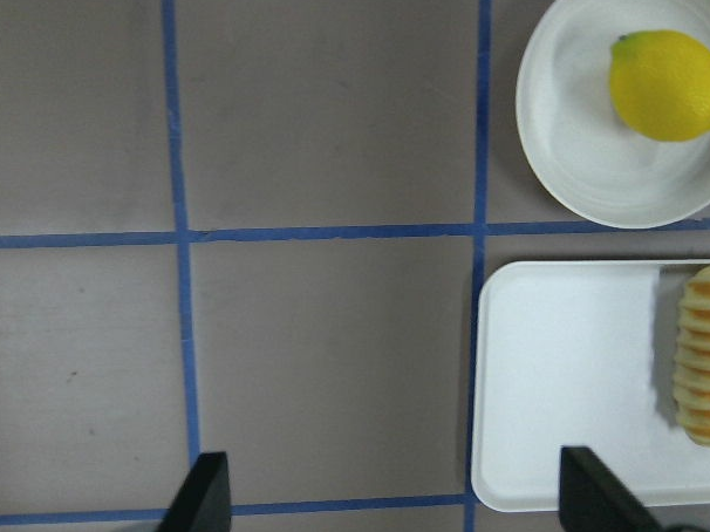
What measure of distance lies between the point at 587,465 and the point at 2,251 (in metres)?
0.45

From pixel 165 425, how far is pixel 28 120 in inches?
10.43

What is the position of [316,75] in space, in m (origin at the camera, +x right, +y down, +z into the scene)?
(-0.029, -0.146, 0.417)

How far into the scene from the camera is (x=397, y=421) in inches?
18.50

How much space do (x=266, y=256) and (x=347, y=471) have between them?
0.20 m

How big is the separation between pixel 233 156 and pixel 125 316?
0.514ft

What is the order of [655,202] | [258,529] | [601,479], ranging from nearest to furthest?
1. [601,479]
2. [655,202]
3. [258,529]

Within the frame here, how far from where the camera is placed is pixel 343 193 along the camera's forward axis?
434 mm

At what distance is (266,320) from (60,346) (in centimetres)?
16.8

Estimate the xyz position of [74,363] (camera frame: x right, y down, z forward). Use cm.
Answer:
(-22.9, 8.0, 44.3)

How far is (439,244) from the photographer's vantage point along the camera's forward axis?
0.45 metres

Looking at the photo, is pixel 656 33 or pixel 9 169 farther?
pixel 9 169

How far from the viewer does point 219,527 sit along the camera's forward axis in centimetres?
13.6

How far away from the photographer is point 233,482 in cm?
47.0

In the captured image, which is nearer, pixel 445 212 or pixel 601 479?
pixel 601 479

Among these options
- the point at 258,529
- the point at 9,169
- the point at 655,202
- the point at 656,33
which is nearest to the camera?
the point at 656,33

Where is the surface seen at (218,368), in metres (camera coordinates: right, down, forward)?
(-0.113, 0.085, 0.452)

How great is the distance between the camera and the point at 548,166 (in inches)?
16.97

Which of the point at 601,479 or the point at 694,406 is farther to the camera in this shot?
the point at 694,406

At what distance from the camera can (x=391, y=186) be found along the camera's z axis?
1.429ft

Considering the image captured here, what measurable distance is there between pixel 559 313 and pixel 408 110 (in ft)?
0.69

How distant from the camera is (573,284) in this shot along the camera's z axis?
458mm

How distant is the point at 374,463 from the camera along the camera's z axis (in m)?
0.47
